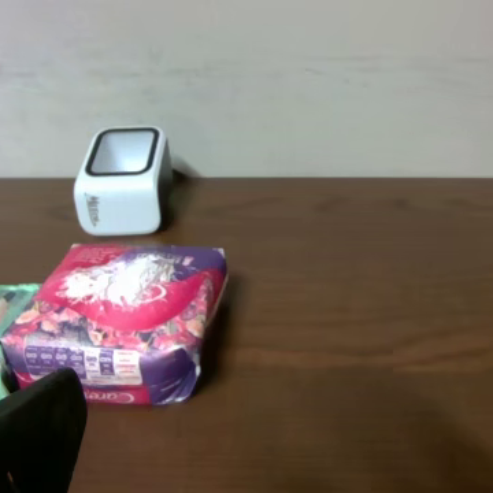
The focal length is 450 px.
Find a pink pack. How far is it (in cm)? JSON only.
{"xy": [111, 322], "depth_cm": 27.7}
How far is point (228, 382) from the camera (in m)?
0.306
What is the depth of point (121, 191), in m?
0.453
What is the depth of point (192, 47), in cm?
53.3
